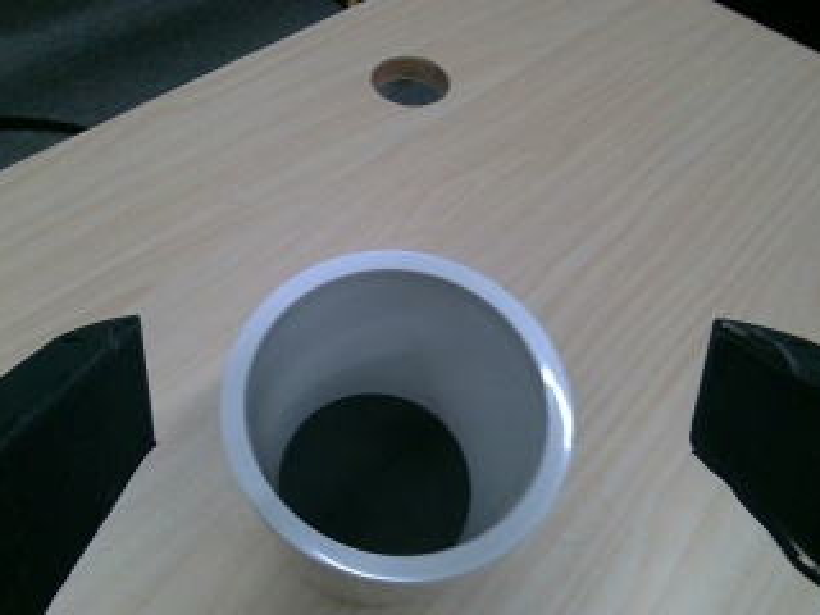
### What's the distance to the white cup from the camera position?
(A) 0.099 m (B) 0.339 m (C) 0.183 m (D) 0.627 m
C

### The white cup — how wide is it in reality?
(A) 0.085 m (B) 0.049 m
A

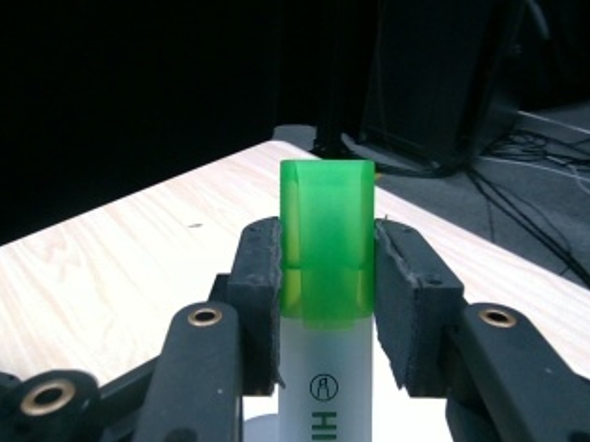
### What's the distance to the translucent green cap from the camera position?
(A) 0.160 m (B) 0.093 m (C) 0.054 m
B

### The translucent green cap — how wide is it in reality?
0.021 m

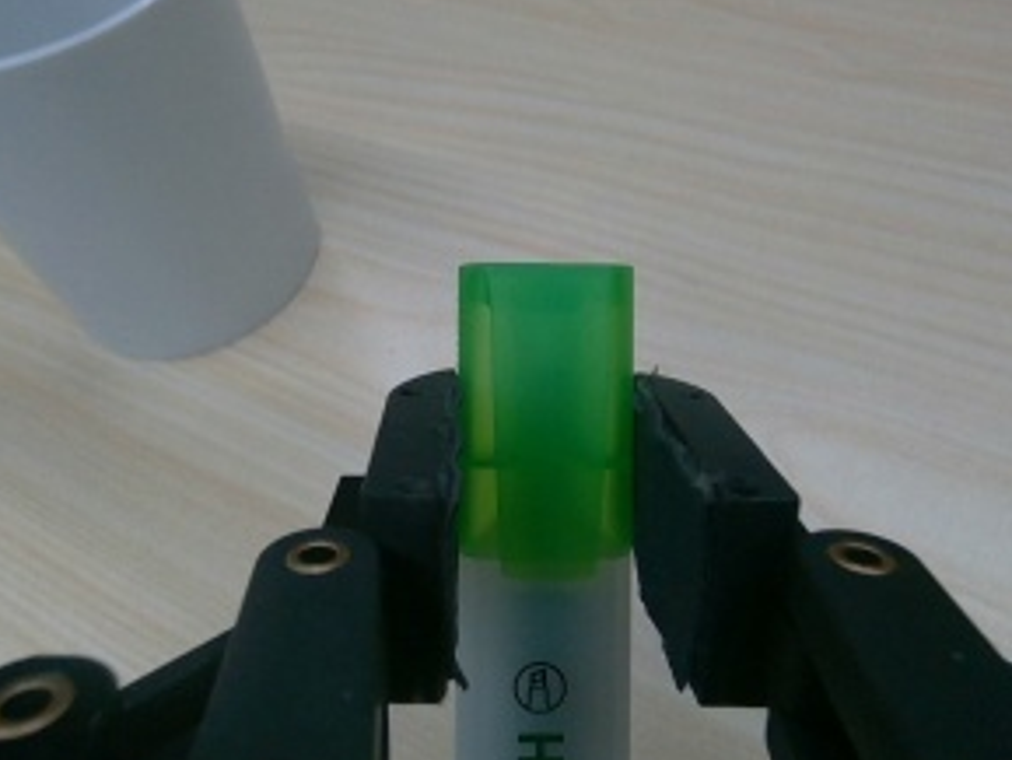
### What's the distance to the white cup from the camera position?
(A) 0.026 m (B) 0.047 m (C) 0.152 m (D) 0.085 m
C

